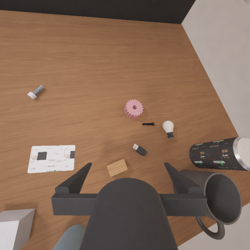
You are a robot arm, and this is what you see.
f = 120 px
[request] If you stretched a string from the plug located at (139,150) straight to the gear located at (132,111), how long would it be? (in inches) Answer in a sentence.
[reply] A string stretched from the plug located at (139,150) to the gear located at (132,111) would measure 3.9 in.
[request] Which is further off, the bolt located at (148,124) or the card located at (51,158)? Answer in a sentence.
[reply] Depth comparison of the bolt located at (148,124) and the card located at (51,158): the farther is the bolt.
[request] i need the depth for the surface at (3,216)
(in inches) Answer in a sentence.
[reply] From the look of it, the surface at (3,216) is 7.5 in from the camera.
